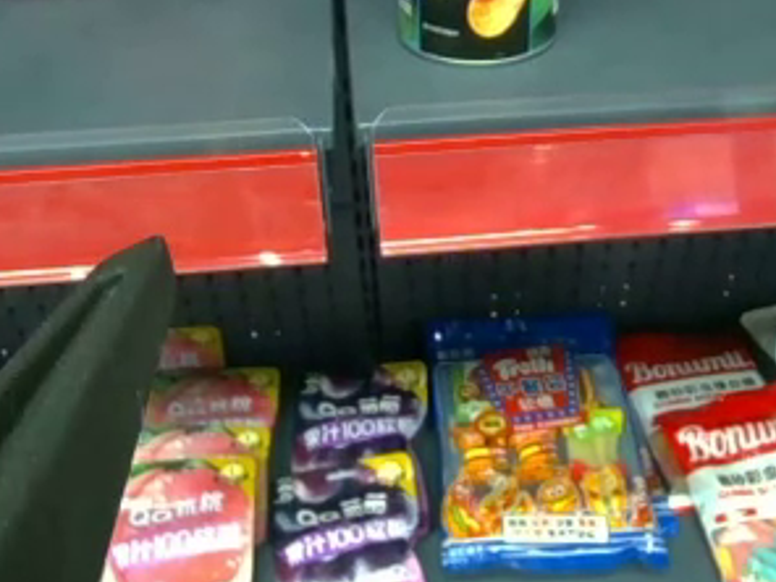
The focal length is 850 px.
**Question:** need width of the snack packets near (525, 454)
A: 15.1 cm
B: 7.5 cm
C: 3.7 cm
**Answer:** A: 15.1 cm

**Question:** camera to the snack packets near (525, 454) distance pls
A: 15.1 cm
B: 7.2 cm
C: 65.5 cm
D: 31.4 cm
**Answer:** C: 65.5 cm

